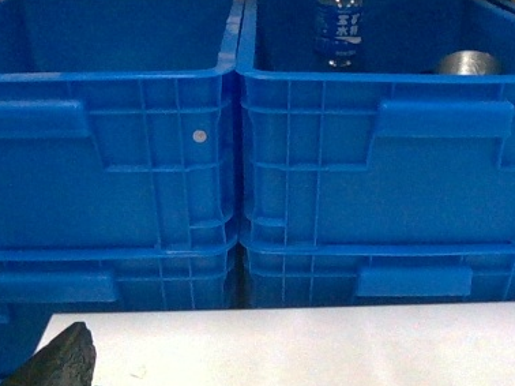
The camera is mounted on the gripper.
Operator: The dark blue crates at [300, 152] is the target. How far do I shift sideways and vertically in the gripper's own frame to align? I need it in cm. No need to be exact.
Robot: 1 cm to the right, then 11 cm down.
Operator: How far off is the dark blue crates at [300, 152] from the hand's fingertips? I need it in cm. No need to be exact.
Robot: 35 cm.
